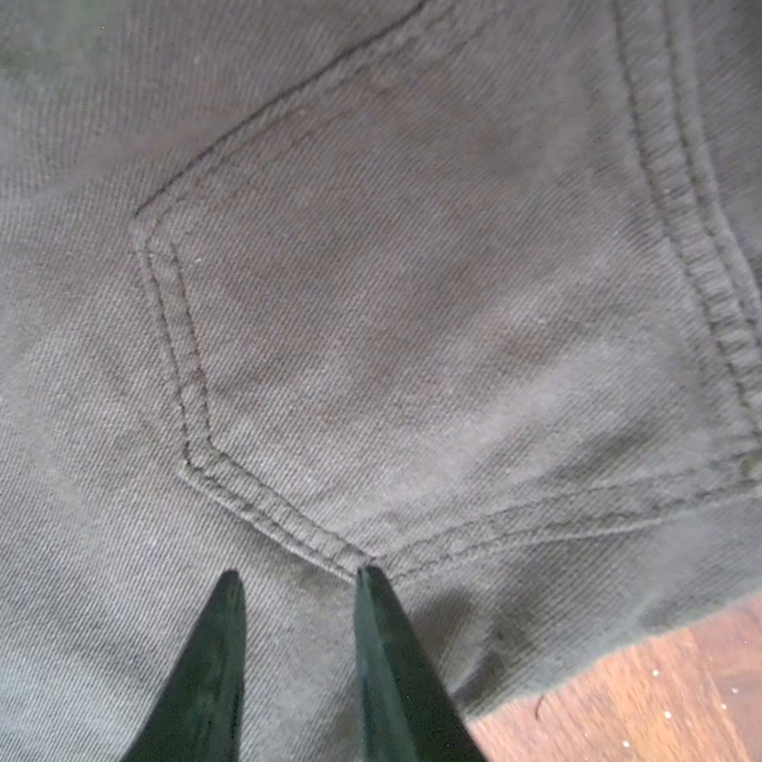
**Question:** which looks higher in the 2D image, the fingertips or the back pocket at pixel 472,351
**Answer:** the back pocket at pixel 472,351

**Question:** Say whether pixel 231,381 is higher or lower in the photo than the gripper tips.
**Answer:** higher

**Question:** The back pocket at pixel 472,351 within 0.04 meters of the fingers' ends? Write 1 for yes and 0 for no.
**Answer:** 0

